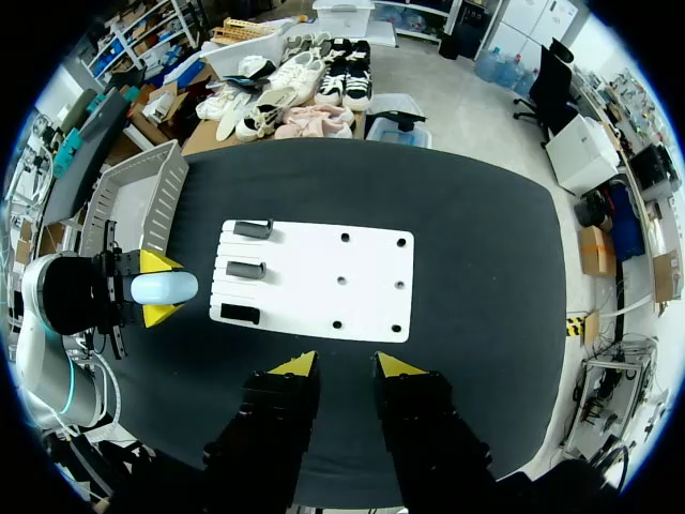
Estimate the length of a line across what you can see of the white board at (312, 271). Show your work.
Physical size ~ 15.8 cm
Edges: (308, 335), (316, 224)
Size in the image = sqrt((316 - 308)**2 + (335 - 224)**2) = 111 px
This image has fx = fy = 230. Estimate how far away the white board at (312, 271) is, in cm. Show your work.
Depth = focal length * physical size / size in the image = 230 * 15.8 / 111 = 32.7 cm
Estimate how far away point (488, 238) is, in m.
0.330
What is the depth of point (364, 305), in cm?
30.4
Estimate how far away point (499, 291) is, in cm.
31.4
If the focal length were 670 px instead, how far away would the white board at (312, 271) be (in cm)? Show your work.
Depth = focal length * physical size / size in the image = 670 * 15.8 / 111 = 95.4 cm
